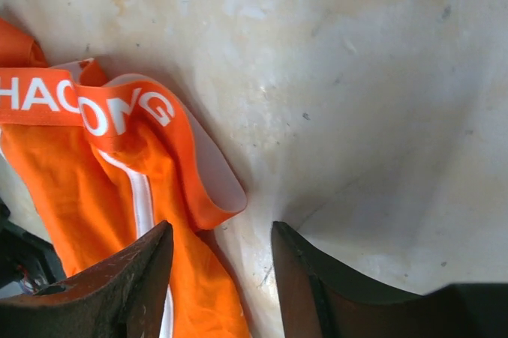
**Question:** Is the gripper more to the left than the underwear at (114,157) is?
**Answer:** nope

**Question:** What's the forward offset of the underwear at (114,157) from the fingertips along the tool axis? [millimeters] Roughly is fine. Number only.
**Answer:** 26

